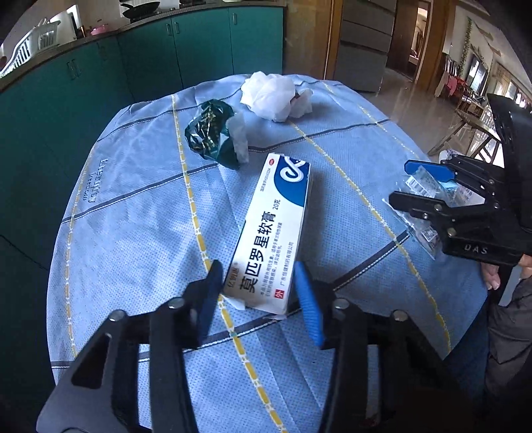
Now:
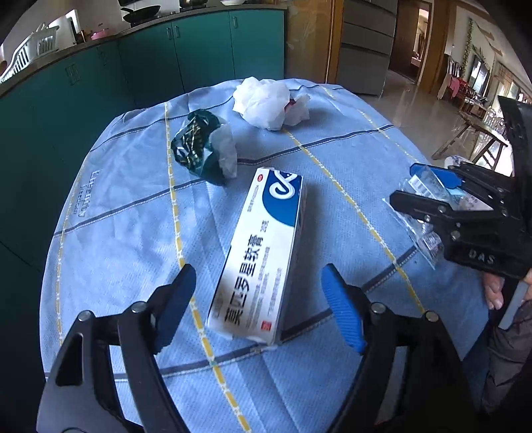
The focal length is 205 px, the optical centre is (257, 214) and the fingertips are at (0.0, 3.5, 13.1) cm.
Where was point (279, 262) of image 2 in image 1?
[290, 237]
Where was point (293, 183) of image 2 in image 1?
[301, 168]
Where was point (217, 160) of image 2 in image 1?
[232, 145]
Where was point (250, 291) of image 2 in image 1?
[264, 262]
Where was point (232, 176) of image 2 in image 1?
[245, 161]
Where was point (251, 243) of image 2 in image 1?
[264, 219]
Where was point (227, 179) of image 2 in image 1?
[240, 163]
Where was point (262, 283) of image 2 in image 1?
[275, 255]
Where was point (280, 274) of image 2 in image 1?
[291, 247]
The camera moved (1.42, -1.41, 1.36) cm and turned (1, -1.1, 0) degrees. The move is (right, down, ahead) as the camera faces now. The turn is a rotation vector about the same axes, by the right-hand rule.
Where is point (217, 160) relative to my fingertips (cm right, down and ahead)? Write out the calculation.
In image 1: (232, 145)
Lens distortion: small
Corrected for the turn = (232, 145) rotated by (-1, 1.1, 0) degrees = (236, 149)
Shift in x = 236 − 217 = 19 px
Pixels from centre = 236 − 257 = -21 px
Depth = (focal length × move right − pixels from centre × move ahead) / shift = (205 × 1.42 − (-21) × 1.36) / 19 = (291.1 − (-28.56)) / 19 = 319.66 / 19 = 16.8 cm
Right of the camera ≈ -3.4 cm
Down from the camera ≈ -4.6 cm
From the fingertips = (right, down, depth) − fingertips = (-3.4, -4.6, 16.8) − (0.0, 3.5, 13.1) = (-3.4, -8.1, 3.7) cm
Between the fingers? no
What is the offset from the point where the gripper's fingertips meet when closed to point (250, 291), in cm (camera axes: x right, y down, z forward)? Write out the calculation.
In image 1: (264, 262)
Lens distortion: too large to triangulate
Depth ≈ 11.2 cm
Right of the camera ≈ -0.4 cm
Down from the camera ≈ 4.5 cm
From the fingertips = (right, down, depth) − fingertips = (-0.4, 4.5, 11.2) − (0.0, 3.5, 13.1) = (-0.4, 1.0, -1.9) cm
Between the fingers? yes
